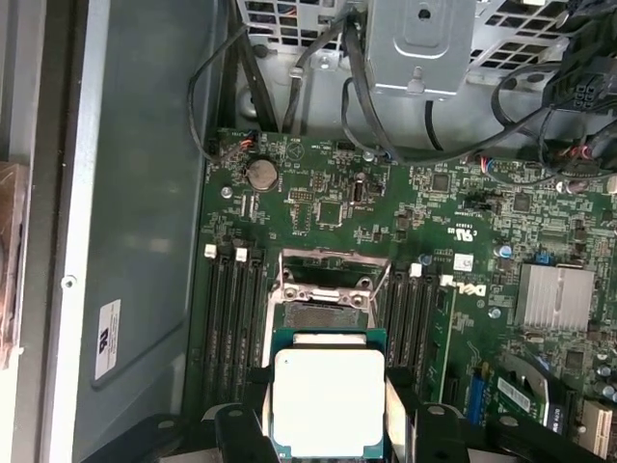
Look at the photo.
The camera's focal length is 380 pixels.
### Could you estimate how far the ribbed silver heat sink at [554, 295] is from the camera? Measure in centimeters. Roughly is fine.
I'd estimate 26 cm.

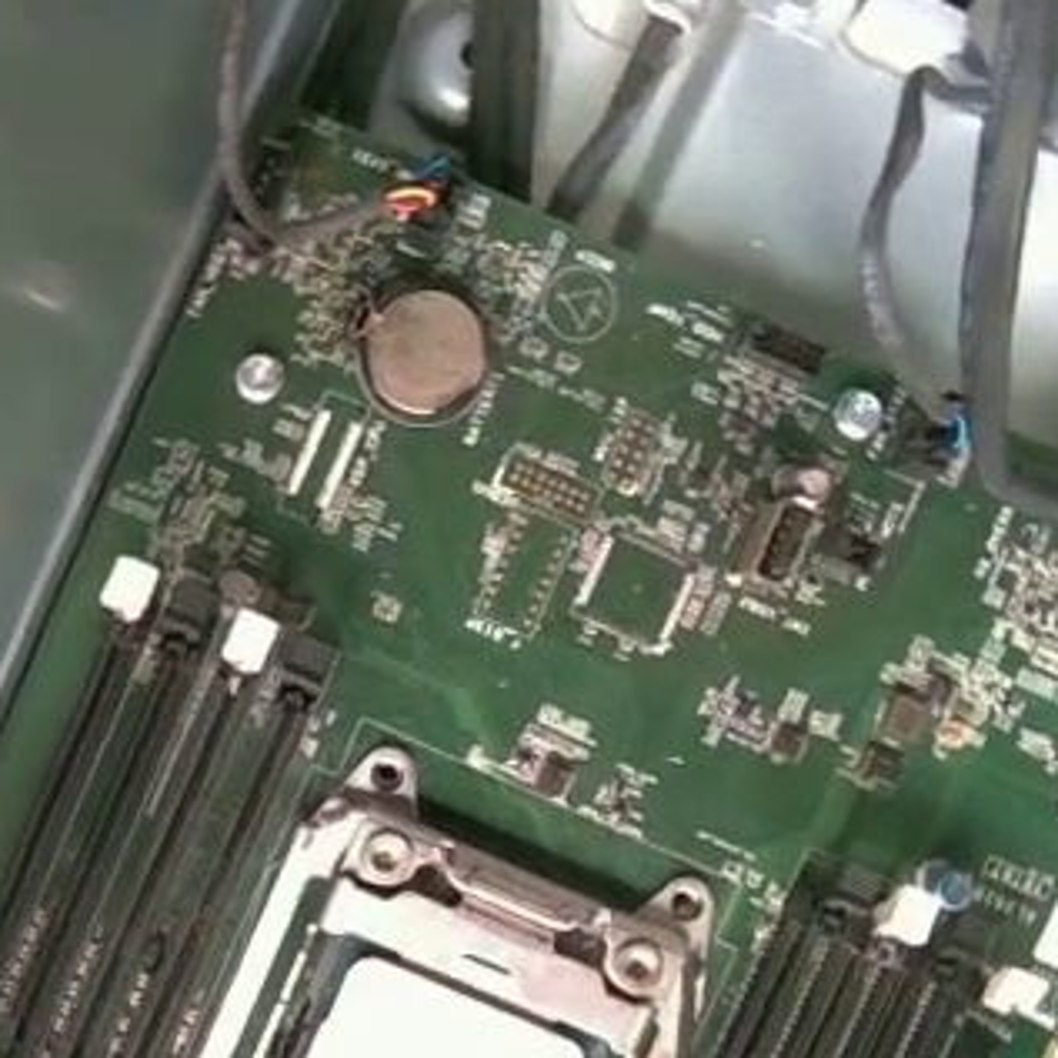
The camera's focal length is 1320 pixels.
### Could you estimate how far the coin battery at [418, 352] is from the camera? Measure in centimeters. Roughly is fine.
I'd estimate 22 cm.

